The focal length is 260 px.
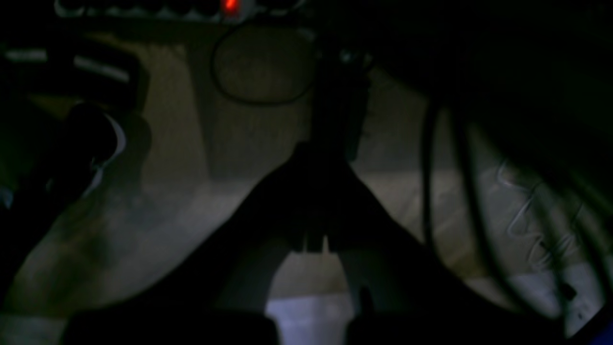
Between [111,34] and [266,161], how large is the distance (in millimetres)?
415

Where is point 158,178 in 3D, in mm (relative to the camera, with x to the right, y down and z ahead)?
(-415, 7, 702)

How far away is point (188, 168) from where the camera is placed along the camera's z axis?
0.695 metres

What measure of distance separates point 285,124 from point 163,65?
0.291 meters

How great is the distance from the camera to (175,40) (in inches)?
20.83

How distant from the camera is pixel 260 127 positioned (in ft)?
2.141

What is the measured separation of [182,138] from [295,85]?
1.016 ft

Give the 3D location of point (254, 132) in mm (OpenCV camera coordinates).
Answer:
(-145, -109, 659)

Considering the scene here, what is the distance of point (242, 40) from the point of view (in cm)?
54.5

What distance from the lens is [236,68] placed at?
0.575 meters

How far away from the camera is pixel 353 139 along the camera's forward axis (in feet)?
2.201

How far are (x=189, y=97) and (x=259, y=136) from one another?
0.598 feet

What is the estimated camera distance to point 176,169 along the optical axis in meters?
0.693

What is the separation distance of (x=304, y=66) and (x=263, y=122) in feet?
0.538

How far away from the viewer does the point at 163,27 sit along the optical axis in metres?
0.514

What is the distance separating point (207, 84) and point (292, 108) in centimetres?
19.8

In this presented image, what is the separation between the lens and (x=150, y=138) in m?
0.638

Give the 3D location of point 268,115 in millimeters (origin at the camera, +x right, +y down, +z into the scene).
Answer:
(-105, -146, 639)
